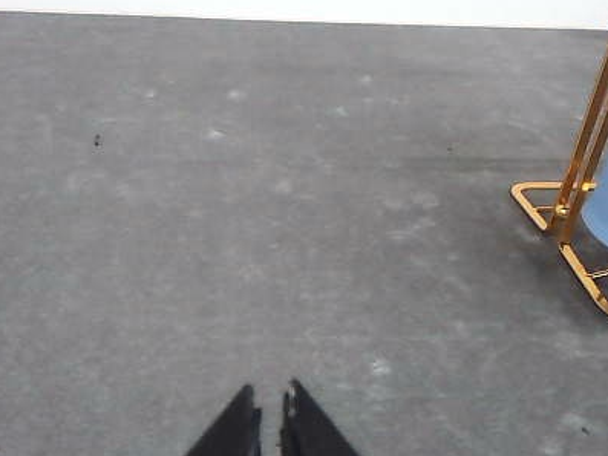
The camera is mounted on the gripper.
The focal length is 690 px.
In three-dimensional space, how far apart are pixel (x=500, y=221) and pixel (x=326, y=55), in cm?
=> About 28.5 centimetres
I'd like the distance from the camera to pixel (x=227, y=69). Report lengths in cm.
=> About 58.3 centimetres
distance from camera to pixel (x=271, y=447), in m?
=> About 0.109 metres
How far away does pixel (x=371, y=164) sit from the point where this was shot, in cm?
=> About 45.6 centimetres
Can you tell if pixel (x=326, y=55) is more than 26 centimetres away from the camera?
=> Yes
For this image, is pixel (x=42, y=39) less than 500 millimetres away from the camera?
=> No
